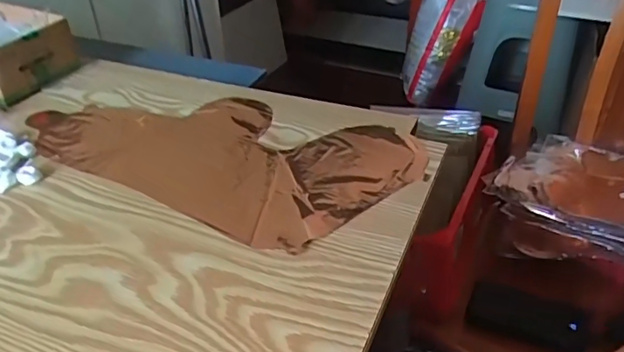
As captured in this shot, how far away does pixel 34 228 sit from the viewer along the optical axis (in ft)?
1.499

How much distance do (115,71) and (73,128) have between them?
0.492 ft

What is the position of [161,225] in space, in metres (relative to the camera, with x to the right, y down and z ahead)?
(-0.134, 0.044, 0.453)

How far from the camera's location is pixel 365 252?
1.359 feet

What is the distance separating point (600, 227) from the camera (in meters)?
0.755

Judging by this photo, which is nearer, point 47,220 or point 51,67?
point 47,220

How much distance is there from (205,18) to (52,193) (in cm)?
100.1

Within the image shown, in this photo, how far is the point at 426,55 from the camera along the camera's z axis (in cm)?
233.0

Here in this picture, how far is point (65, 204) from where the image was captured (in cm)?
48.2

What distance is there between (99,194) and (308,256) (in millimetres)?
223

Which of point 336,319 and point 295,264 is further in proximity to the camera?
point 295,264

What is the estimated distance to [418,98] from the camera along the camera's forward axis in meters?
2.392

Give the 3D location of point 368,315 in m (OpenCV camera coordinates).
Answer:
(0.040, 0.100, 0.364)

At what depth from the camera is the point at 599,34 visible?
1677 mm

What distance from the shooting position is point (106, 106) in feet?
2.095

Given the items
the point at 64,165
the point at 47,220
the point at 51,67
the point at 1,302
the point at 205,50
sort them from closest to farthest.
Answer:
the point at 1,302
the point at 47,220
the point at 64,165
the point at 51,67
the point at 205,50

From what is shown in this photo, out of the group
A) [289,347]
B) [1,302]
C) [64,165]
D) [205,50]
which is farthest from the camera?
[205,50]

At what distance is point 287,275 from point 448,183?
0.490 metres

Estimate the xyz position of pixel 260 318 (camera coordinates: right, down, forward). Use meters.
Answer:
(-0.037, 0.102, 0.366)

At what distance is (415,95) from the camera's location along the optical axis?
2401mm

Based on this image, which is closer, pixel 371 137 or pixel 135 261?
pixel 135 261

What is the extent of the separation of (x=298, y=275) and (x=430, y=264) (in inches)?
16.99

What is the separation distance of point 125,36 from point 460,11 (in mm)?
1577
